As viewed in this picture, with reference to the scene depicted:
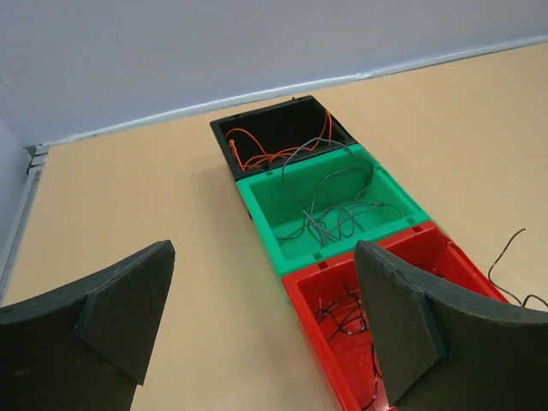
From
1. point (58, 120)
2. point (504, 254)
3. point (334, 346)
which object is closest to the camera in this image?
point (334, 346)

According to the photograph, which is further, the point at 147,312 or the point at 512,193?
the point at 512,193

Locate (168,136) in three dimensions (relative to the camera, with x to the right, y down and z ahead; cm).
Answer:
(-17.5, -12.0, 54.2)

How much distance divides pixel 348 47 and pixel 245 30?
19.8cm

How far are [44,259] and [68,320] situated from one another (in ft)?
1.26

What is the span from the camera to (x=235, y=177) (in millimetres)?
344

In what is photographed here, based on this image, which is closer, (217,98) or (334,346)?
(334,346)

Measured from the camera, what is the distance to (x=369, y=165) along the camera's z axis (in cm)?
37.7

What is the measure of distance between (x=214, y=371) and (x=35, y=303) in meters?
0.24

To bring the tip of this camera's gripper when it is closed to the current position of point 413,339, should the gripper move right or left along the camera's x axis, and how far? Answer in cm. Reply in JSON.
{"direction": "right", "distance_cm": 4.2}

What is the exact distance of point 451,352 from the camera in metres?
0.07

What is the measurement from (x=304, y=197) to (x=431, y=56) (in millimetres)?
506

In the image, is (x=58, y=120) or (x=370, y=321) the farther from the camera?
(x=58, y=120)

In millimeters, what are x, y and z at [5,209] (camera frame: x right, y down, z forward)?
(-386, -2, 472)

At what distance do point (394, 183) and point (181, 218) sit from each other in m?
0.25

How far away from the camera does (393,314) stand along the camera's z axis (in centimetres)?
10.3

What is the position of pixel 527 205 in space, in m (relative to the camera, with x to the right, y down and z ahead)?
(0.293, -0.005, 0.388)

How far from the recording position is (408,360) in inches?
3.62

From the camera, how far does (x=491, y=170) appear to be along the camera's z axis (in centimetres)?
43.3

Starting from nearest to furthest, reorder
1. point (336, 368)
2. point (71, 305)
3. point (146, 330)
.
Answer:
point (71, 305) < point (146, 330) < point (336, 368)

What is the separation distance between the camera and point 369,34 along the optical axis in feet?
2.00

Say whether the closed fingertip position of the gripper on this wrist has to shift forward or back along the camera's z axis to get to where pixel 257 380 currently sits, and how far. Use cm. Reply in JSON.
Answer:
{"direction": "forward", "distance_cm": 13.2}

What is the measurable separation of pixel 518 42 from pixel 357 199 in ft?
2.02

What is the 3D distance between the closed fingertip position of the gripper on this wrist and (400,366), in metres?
0.07

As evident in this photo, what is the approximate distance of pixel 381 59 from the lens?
65.1 cm

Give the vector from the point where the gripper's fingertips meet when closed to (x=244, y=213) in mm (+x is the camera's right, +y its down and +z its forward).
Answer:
(-34, -12, 264)

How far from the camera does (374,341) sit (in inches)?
4.89
